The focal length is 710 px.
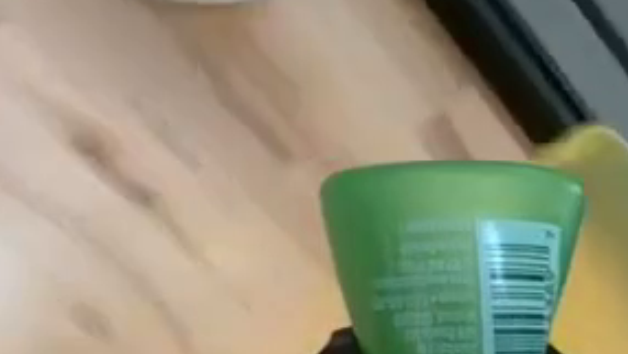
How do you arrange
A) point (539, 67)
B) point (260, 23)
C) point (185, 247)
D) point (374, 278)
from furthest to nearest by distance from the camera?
point (539, 67) > point (260, 23) > point (185, 247) > point (374, 278)

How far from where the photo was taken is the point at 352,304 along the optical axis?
93mm

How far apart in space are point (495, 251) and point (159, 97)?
164 millimetres

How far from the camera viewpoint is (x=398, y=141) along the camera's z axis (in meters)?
0.27

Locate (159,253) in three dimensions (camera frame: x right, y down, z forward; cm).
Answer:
(-4.6, 2.3, 21.5)

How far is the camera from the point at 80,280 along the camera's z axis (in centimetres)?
20.2

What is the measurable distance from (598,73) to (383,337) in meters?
1.82

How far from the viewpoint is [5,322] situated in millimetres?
190

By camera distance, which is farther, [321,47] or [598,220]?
[321,47]

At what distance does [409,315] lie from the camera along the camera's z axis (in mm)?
85

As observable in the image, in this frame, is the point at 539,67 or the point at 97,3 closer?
the point at 97,3

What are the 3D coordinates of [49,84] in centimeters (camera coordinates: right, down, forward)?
(-7.6, -2.6, 21.6)

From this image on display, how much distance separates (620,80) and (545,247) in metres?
1.87

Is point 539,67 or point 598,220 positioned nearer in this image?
point 598,220

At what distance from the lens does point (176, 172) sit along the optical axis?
0.740 ft

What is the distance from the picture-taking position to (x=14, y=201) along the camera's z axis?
20.1 cm

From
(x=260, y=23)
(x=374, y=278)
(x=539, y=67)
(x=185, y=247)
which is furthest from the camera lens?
(x=539, y=67)

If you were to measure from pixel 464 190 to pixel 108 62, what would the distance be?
0.16 meters

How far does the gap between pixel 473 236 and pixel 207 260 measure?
0.15 metres

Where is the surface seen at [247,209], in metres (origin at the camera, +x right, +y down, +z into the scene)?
(-0.021, 0.011, 0.233)

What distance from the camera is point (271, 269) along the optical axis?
0.23m

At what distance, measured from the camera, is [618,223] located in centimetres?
23.3

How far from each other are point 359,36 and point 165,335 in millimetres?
135
